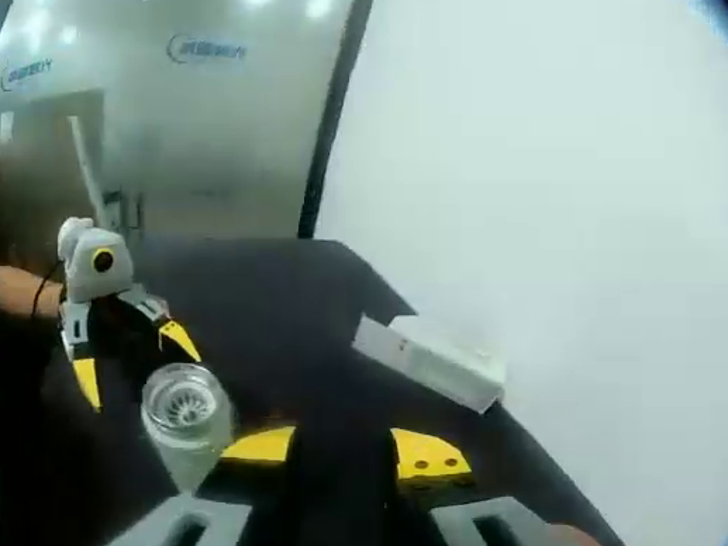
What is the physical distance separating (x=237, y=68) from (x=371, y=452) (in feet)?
3.221

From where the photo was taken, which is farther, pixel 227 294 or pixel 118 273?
pixel 227 294

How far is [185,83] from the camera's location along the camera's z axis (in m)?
0.619

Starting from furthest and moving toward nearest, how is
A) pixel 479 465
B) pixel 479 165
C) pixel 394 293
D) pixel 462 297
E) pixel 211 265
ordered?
pixel 394 293
pixel 211 265
pixel 462 297
pixel 479 165
pixel 479 465

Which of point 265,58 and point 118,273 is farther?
point 265,58

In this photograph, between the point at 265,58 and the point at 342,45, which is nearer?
the point at 265,58

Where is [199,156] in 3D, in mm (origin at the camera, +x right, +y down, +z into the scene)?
(-501, -370, 770)

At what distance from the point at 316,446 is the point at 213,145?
0.868m

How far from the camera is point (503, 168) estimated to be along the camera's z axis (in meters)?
0.439

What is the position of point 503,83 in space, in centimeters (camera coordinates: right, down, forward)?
(24.9, -33.7, 40.5)

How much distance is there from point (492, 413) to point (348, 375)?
0.800 ft

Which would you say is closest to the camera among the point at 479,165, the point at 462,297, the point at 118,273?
the point at 118,273

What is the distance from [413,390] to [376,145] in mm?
597

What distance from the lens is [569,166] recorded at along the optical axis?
33.8 cm

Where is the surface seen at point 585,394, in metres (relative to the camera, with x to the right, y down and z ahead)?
(0.326, 0.168, 0.317)

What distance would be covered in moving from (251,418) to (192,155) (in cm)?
80.7

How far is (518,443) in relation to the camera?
358 millimetres

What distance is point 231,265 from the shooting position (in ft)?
1.995

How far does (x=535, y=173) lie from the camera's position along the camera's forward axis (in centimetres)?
38.8

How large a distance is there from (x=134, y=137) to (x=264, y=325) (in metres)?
0.738

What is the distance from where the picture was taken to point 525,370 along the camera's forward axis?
0.409m

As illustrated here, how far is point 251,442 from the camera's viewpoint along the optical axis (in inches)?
3.32

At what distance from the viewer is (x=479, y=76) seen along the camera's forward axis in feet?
1.458
